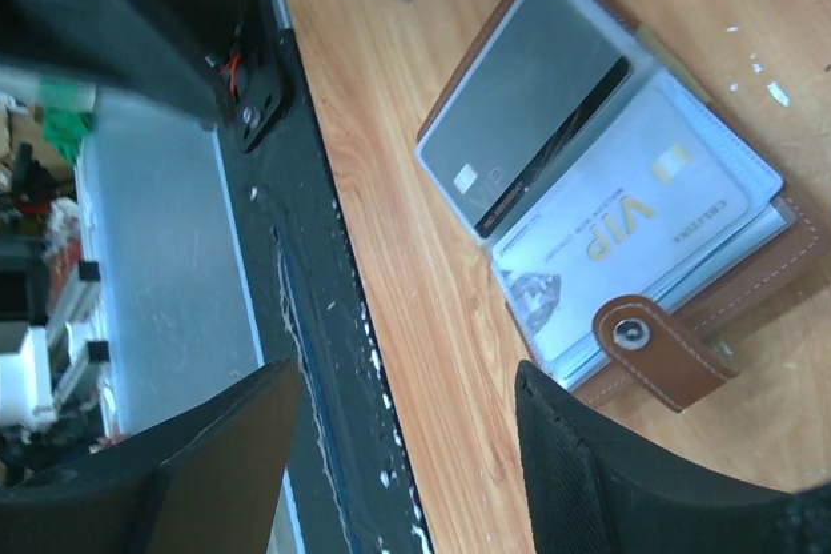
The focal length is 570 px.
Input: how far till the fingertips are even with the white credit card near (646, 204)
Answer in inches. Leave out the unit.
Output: 2.4
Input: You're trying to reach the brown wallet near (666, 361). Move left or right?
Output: right
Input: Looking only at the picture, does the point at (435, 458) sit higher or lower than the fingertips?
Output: lower
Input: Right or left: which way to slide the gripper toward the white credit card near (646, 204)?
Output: right
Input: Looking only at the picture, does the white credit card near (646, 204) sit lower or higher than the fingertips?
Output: higher
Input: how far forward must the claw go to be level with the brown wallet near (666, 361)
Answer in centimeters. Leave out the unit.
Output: 0.9
